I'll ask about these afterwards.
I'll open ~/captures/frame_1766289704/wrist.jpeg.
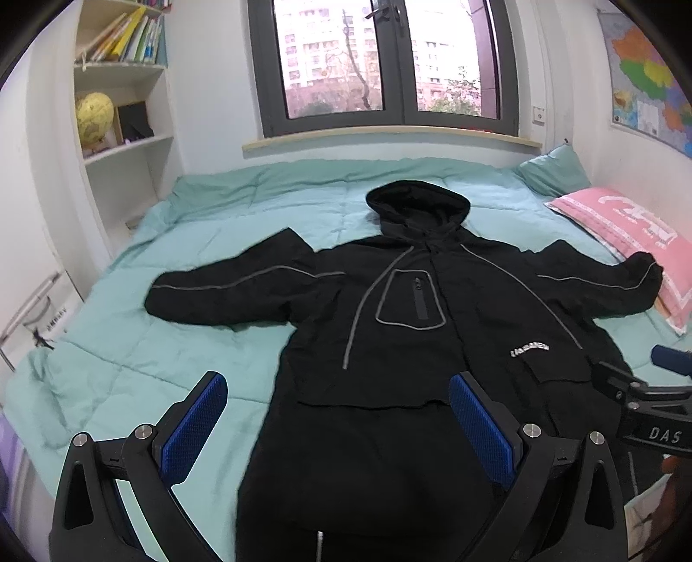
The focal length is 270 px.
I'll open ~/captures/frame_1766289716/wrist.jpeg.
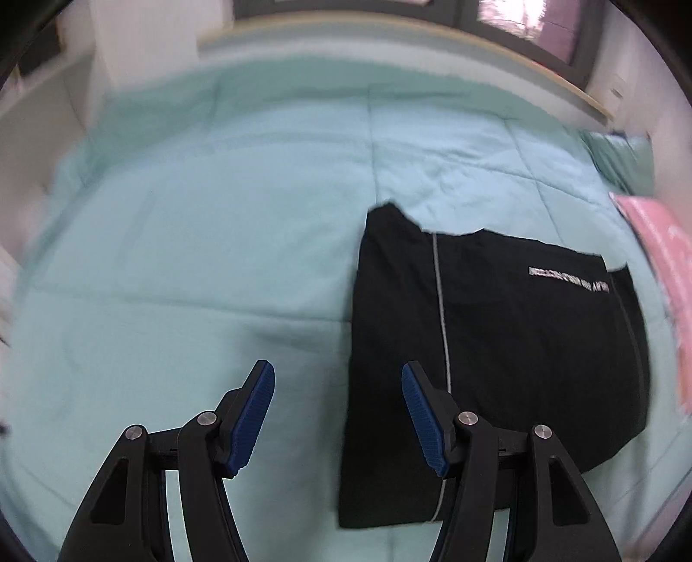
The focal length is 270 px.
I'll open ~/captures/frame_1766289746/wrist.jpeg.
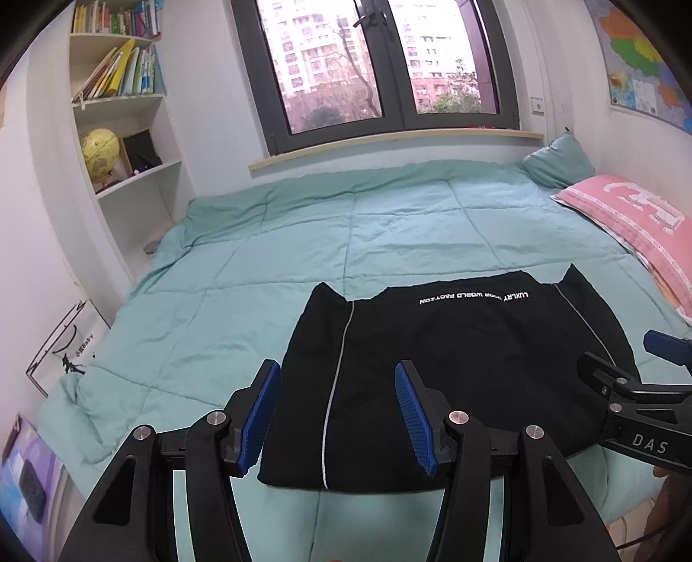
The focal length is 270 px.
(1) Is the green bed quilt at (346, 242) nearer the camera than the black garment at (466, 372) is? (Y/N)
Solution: N
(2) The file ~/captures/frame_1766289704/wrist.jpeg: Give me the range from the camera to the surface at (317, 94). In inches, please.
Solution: About 35.5 in
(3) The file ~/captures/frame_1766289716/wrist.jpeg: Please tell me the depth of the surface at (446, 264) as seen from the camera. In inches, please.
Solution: About 10.3 in
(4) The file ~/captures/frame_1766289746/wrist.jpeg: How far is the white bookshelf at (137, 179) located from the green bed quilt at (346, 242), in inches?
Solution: About 32.2 in
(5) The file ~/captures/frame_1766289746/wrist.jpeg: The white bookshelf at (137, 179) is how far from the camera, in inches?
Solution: About 27.8 in
